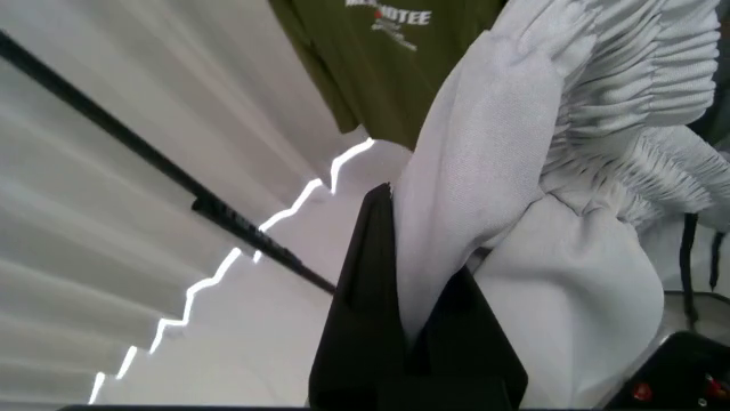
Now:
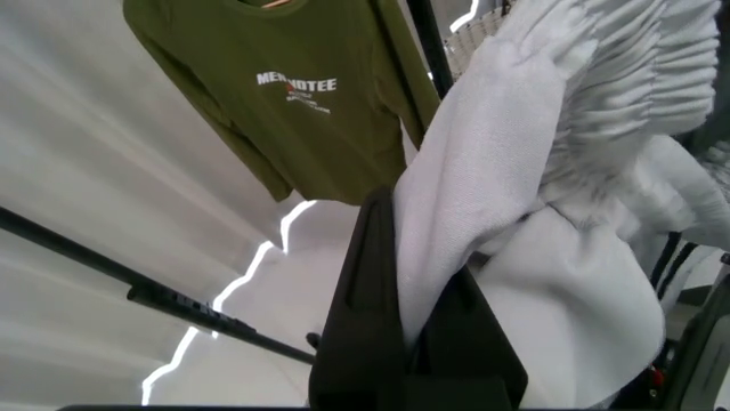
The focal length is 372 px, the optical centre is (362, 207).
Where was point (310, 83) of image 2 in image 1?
[402, 13]
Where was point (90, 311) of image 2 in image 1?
[148, 217]
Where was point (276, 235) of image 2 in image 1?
[326, 174]
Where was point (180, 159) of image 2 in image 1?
[245, 82]
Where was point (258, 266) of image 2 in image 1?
[304, 202]
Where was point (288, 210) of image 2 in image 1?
[342, 150]
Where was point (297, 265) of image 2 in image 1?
[342, 207]
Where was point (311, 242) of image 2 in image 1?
[361, 186]
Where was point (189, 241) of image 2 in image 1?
[243, 167]
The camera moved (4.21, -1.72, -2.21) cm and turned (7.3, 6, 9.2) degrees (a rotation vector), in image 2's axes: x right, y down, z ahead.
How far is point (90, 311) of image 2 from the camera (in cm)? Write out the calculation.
In image 1: (148, 217)
Lens distortion: small
Corrected for the turn = (148, 217) rotated by (-7.3, -6, -9.2) degrees = (97, 308)
Shift in x = 97 - 90 = 7 px, too small to triangulate
Estimated depth ≈ 115.5 cm
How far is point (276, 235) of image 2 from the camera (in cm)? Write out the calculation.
In image 1: (326, 174)
Lens distortion: small
Corrected for the turn = (326, 174) rotated by (-7.3, -6, -9.2) degrees = (285, 231)
Shift in x = 285 - 276 = 9 px, too small to triangulate
Estimated depth ≈ 152.4 cm
